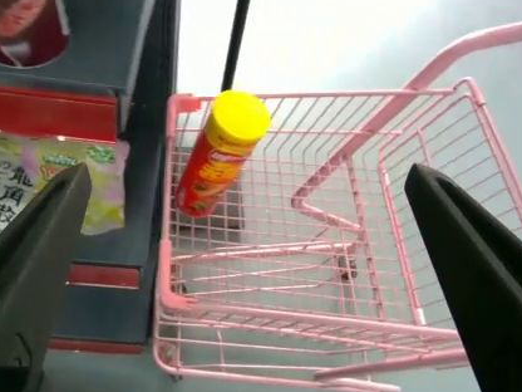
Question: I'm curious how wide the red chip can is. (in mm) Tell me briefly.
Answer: A grasp on the red chip can requires a jaw opening of about 63 mm.

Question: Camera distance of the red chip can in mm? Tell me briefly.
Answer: Relative to the camera, the red chip can sits at a depth of 491 mm.

